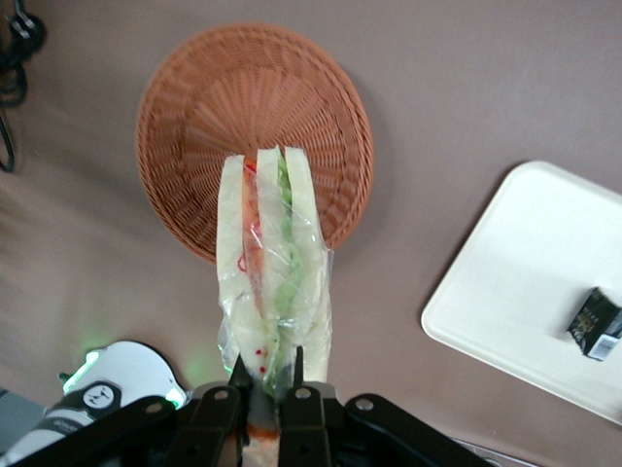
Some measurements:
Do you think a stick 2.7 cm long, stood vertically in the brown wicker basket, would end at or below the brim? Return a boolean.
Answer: true
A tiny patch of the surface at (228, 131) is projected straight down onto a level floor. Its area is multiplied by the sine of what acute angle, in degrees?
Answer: 89 deg
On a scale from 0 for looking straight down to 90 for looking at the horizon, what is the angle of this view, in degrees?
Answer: 22 deg
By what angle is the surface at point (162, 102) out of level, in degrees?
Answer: 58 deg
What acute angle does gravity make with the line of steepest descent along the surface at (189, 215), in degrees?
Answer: 30 deg
